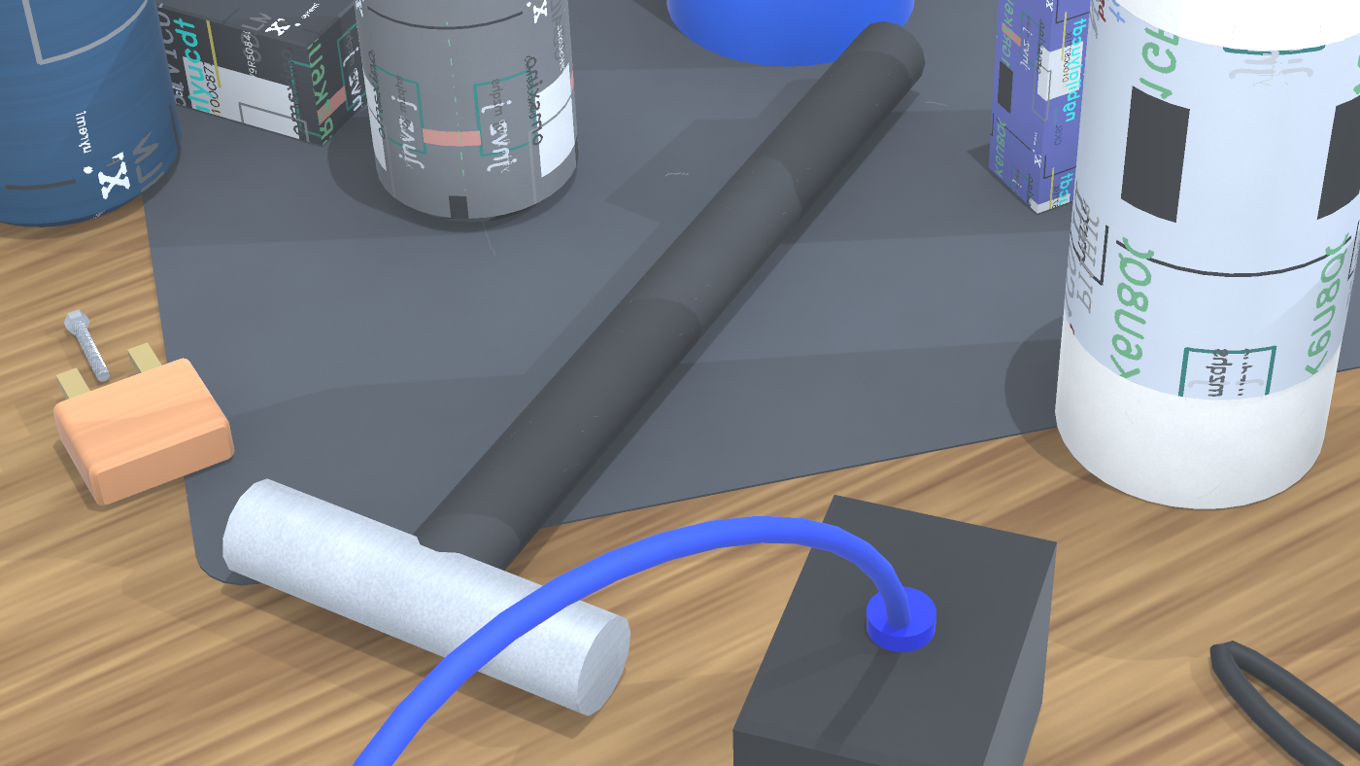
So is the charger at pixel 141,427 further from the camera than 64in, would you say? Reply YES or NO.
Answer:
NO
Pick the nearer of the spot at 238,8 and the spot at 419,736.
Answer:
the spot at 419,736
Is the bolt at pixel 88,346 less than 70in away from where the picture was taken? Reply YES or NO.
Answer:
YES
